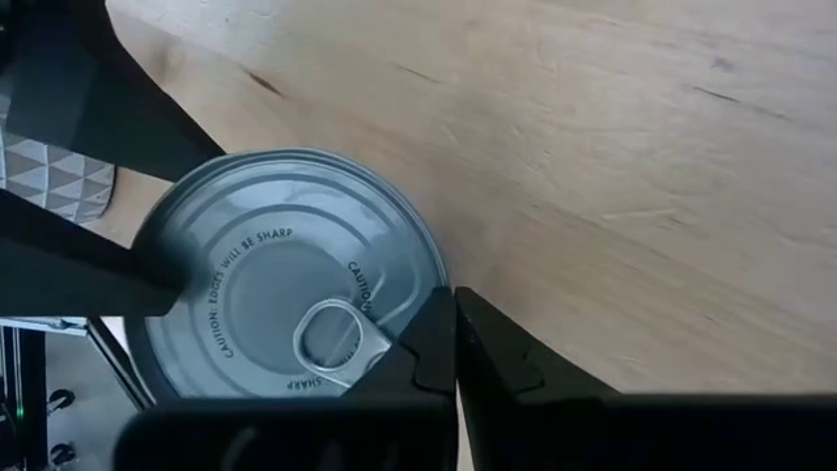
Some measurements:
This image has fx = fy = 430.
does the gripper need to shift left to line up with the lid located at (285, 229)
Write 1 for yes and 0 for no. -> 1
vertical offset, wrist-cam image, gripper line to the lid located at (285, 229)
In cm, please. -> It's 1.9 cm up.
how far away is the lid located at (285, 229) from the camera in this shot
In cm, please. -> Somewhere near 10.6 cm.
